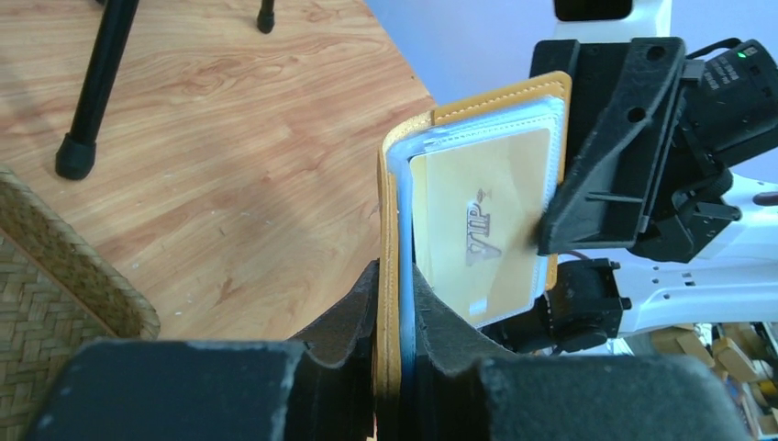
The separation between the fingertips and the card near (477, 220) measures 38 millimetres.
